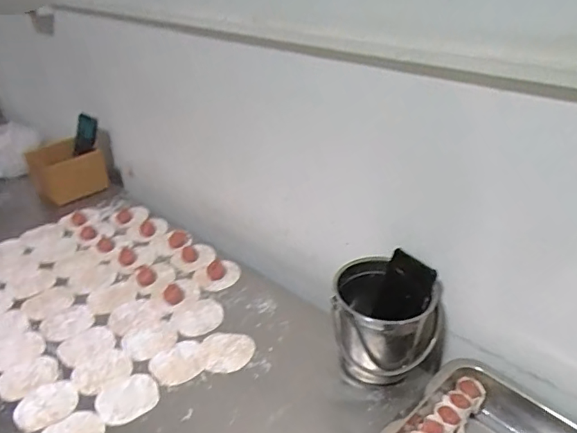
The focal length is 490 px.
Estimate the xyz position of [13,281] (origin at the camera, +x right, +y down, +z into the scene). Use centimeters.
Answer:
(-51.2, 12.2, 91.0)

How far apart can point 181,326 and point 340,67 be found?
468 mm

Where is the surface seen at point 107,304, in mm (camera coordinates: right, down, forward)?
(-313, 153, 844)

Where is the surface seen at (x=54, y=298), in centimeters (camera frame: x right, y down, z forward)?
(-41.4, 14.5, 86.6)

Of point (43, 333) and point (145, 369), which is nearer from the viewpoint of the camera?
point (145, 369)

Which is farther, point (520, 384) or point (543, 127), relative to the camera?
point (520, 384)

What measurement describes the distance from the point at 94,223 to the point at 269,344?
522 millimetres

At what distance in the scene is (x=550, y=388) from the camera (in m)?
0.596

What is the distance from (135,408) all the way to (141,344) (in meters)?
0.120

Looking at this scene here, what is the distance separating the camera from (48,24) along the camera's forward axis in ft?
3.930

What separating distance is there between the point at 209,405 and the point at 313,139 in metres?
0.428

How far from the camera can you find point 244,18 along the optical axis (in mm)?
760

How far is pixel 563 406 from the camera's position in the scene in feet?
1.936

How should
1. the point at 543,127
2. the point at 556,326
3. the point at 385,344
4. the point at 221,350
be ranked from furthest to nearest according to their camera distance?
the point at 221,350
the point at 385,344
the point at 556,326
the point at 543,127

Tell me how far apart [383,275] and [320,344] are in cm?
14.0

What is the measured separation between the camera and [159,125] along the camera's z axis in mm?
1175

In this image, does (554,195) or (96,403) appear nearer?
(554,195)

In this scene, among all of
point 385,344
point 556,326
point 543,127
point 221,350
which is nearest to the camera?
point 543,127

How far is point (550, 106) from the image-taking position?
51.0cm

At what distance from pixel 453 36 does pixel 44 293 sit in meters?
0.780

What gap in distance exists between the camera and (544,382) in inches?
23.77

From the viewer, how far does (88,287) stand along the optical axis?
2.892 feet

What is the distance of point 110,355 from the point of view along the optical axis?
2.430 feet
